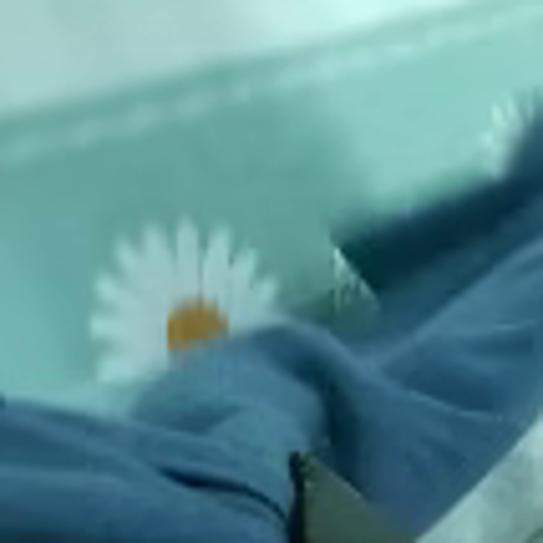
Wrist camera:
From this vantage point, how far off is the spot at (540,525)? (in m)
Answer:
0.686 m.
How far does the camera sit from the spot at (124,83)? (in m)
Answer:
0.598 m.
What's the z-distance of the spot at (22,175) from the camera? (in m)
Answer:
0.545 m.
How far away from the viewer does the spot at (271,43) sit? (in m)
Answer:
0.670 m.
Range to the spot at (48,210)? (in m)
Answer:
0.546 m.
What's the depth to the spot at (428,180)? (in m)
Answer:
0.712 m.
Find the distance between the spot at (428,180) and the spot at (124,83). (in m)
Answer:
0.203 m.
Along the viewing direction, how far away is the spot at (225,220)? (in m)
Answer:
0.607 m.
